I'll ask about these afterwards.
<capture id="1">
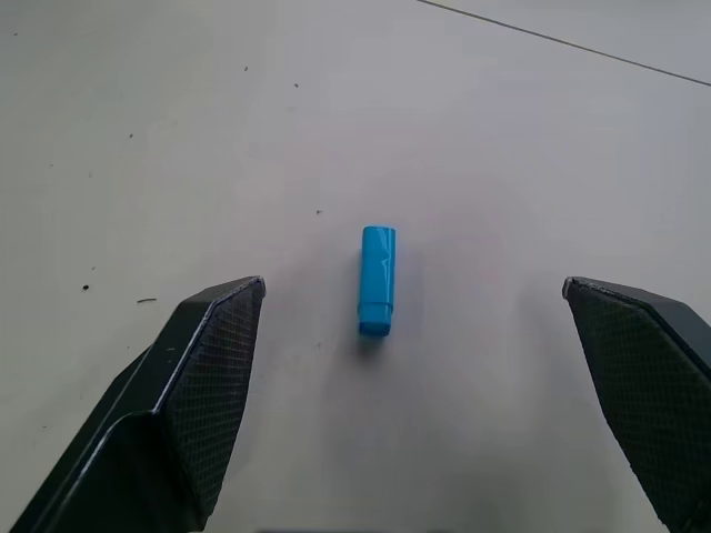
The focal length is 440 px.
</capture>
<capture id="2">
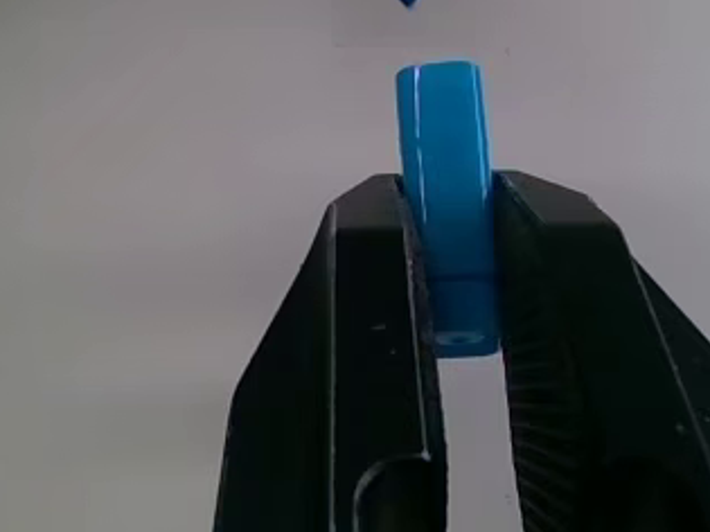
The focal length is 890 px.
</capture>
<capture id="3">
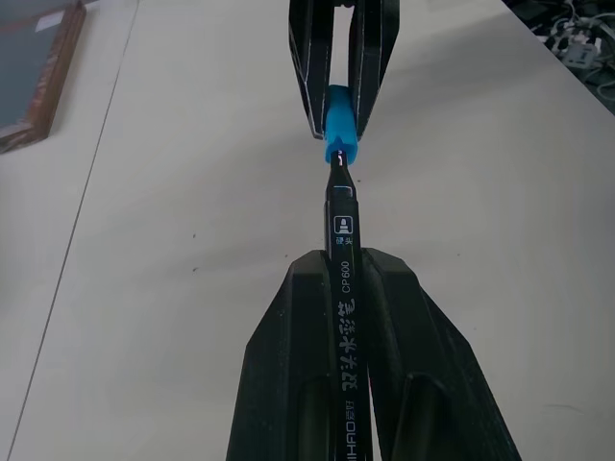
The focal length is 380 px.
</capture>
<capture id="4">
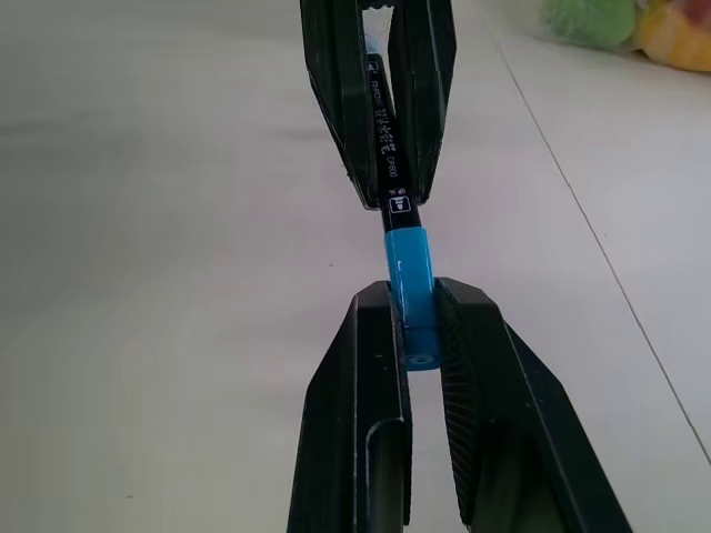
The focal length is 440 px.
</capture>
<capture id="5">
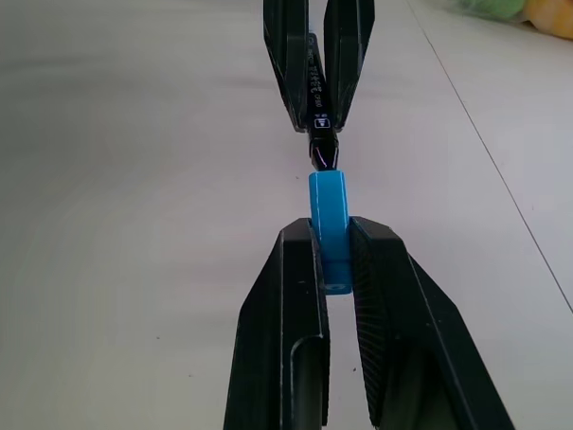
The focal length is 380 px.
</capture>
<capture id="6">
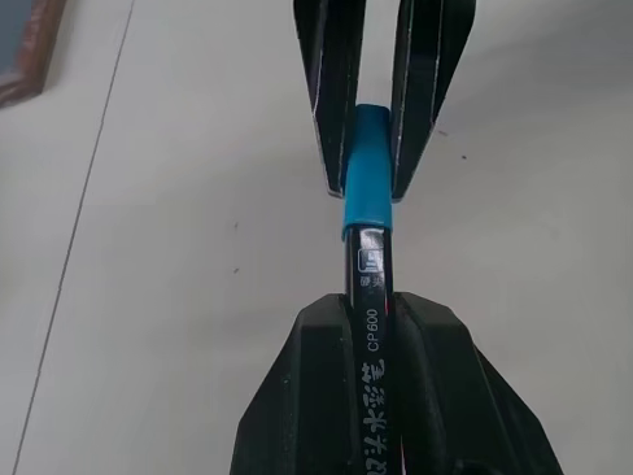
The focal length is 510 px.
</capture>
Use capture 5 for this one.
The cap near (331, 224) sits 0.097 m from the camera.
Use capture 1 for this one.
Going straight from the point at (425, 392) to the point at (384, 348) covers 0.015 m.
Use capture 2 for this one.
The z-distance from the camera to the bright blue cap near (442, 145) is 0.097 m.
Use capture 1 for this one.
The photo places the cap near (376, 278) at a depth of 0.116 m.
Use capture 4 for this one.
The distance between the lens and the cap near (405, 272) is 0.097 m.
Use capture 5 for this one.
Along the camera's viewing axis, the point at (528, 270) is 0.271 m out.
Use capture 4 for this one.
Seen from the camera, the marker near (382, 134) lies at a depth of 0.114 m.
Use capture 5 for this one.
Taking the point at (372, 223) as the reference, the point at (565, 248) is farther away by 0.201 m.
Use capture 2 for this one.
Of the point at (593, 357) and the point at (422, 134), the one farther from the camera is the point at (422, 134).
